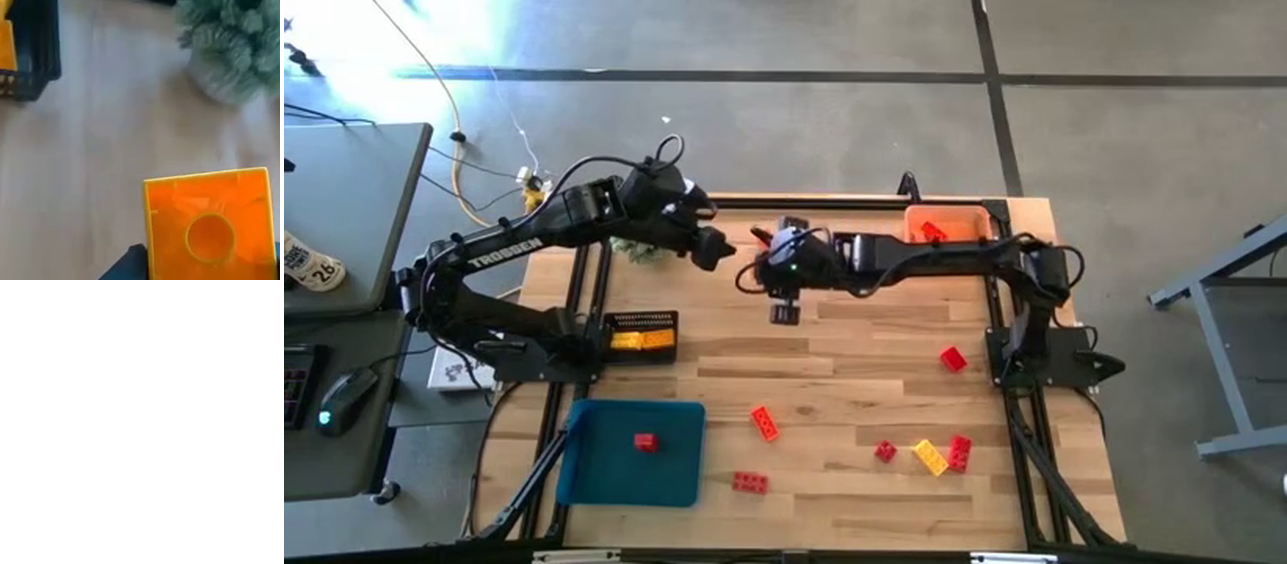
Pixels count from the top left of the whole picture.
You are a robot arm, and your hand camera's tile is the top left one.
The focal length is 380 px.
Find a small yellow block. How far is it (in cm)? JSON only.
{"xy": [209, 238], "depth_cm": 9.0}
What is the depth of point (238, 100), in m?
0.380
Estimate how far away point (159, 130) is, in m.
0.376
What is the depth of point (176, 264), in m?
0.088
